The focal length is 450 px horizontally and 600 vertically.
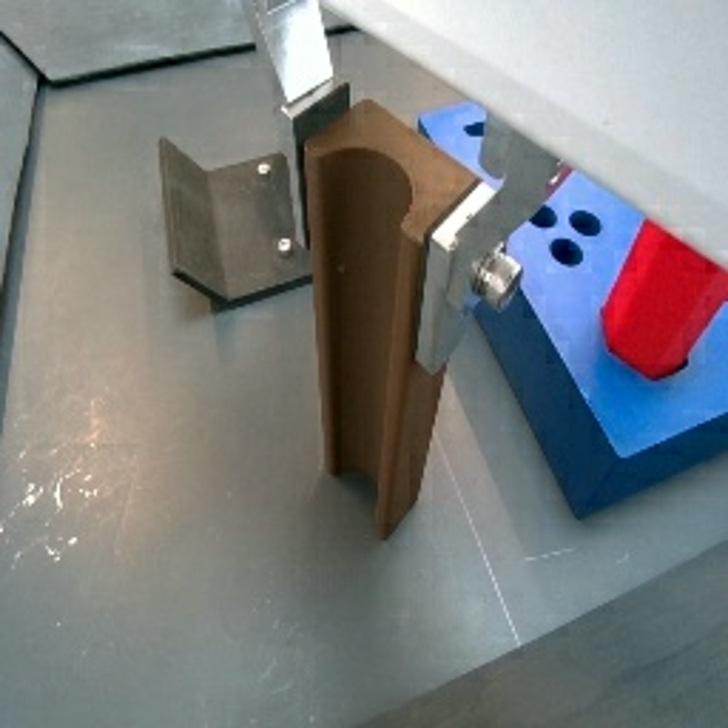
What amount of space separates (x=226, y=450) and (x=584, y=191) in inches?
10.00

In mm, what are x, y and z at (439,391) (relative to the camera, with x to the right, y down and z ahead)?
(33, 8, 177)

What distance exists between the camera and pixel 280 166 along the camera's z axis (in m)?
0.37

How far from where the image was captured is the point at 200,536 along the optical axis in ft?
0.76

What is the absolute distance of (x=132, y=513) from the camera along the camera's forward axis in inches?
9.33

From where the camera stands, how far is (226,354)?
28.8cm

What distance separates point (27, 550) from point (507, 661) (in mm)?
241

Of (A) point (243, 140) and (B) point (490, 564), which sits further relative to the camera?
(A) point (243, 140)

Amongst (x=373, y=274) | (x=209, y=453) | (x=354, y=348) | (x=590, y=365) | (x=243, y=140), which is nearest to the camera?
(x=373, y=274)

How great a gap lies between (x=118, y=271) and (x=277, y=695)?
25.0 centimetres

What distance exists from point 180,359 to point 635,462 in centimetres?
25.9

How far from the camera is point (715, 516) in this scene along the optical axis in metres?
0.23

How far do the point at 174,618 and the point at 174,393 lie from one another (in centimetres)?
10.3

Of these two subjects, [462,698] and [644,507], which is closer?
[462,698]

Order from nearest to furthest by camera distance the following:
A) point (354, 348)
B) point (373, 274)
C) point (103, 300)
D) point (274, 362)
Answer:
point (373, 274), point (354, 348), point (274, 362), point (103, 300)

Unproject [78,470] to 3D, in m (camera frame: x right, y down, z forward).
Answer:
(-0.157, 0.045, 0.249)

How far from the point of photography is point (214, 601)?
0.707ft

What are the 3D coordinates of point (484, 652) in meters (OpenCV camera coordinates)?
(0.060, 0.100, 0.204)

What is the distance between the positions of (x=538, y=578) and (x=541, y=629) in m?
0.02

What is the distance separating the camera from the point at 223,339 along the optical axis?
11.55 inches

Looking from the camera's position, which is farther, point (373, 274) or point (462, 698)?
point (462, 698)

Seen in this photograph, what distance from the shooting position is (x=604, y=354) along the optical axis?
22.1 cm

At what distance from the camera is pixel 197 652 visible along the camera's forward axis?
0.20 metres
